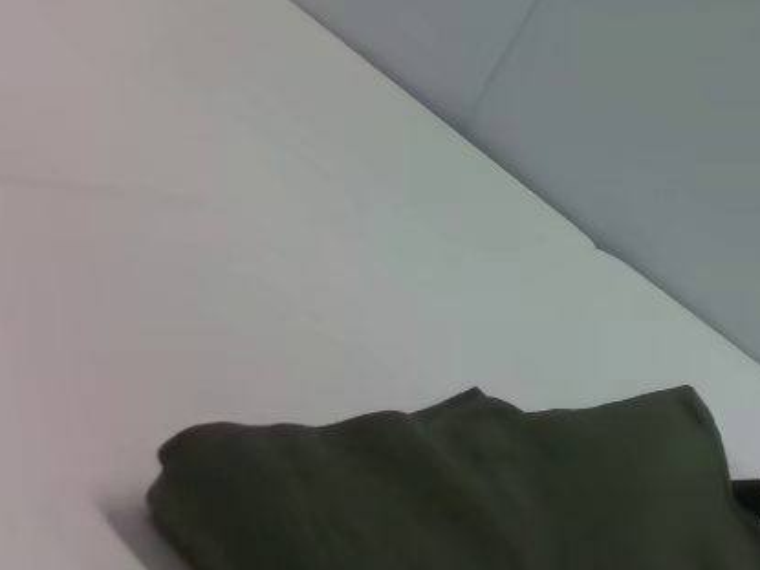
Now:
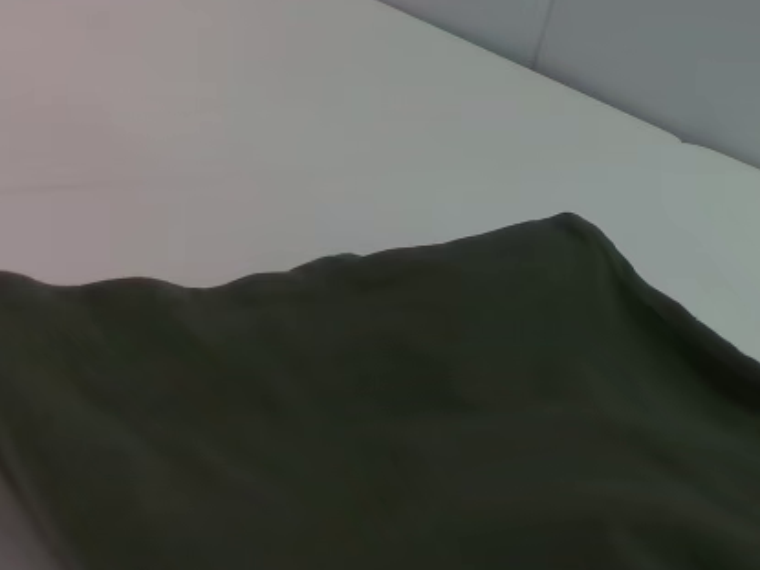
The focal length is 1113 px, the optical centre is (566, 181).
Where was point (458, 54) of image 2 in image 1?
[388, 98]
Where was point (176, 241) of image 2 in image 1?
[45, 266]
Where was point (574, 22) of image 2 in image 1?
[514, 97]
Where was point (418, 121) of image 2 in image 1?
[336, 168]
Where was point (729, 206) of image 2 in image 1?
[636, 333]
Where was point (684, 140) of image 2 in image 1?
[598, 245]
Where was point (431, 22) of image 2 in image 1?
[366, 57]
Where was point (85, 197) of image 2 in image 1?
out of view
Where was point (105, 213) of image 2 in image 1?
out of view
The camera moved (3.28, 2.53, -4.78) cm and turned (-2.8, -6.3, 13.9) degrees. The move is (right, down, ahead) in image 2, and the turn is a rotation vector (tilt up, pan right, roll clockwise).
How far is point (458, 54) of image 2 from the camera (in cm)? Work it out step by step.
Same point in image 1: (388, 98)
Lens distortion: small
Corrected for the turn = (388, 98) rotated by (2.8, 6.3, -13.9) degrees = (489, 75)
Parallax in x = 489 - 458 = 31 px
Pixels from centre = 489 - 566 = -77 px
Depth = (focal length * move right - pixels from centre * move ahead) / parallax = (1113 * 3.28 - (-77) * (-4.78)) / 31 = (3650.64 - 368.06) / 31 = 3282.58 / 31 = 105.9 cm
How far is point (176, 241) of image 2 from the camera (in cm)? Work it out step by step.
Same point in image 1: (45, 266)
Lens distortion: small
Corrected for the turn = (45, 266) rotated by (2.8, 6.3, -13.9) degrees = (216, 312)
Parallax in y = 312 - 241 = 71 px
Pixels from centre = 312 - 181 = 131 px
Depth = (focal length * move down - pixels from centre * move ahead) / parallax = (1113 * 2.53 - 131 * (-4.78)) / 71 = (2815.89 - (-626.18)) / 71 = 3442.07 / 71 = 48.5 cm
